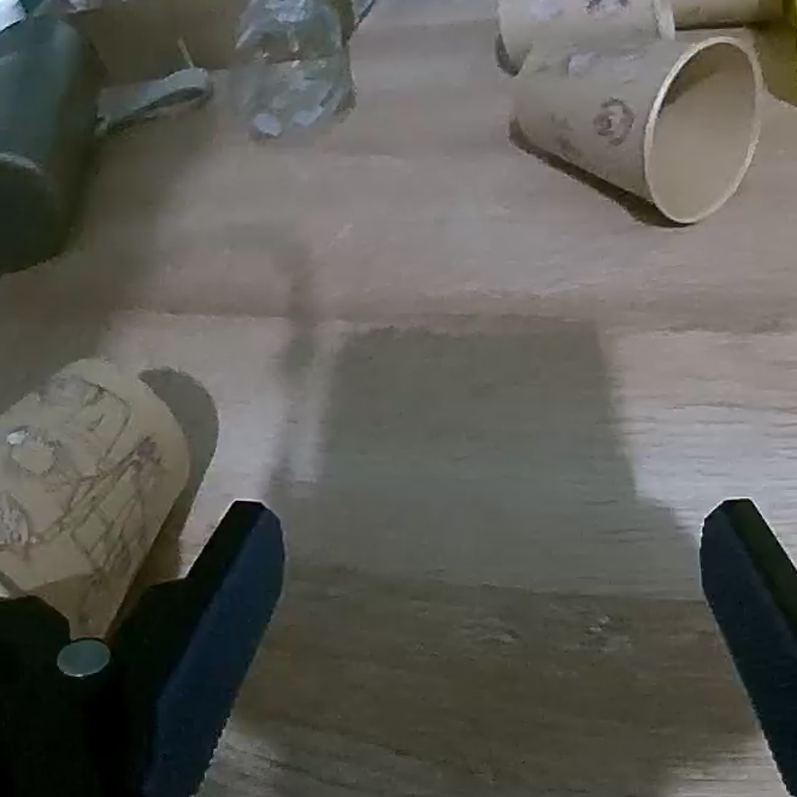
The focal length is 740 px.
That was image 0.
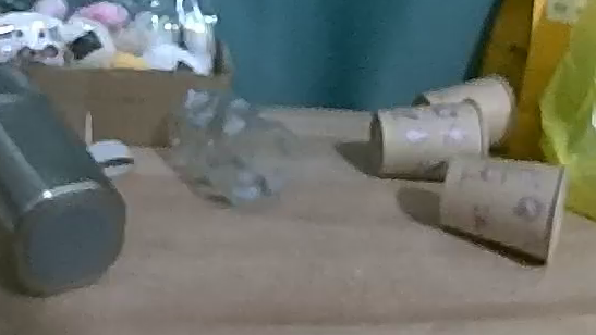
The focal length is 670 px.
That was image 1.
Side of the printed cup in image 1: right.
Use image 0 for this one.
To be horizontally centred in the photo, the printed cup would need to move left.
